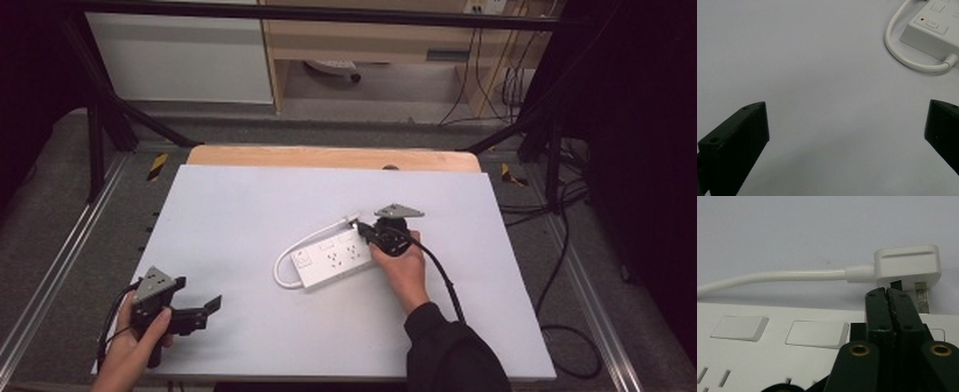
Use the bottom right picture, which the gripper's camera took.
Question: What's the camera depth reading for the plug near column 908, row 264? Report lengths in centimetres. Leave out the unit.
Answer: 12.7

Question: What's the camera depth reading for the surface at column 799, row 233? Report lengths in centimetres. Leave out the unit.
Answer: 22.9

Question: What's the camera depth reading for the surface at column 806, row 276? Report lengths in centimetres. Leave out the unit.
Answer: 15.6

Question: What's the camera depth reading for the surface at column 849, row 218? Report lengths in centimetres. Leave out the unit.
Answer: 22.5

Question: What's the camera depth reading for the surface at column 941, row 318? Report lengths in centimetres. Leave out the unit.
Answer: 11.0

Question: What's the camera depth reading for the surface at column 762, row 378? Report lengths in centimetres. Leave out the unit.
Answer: 11.6

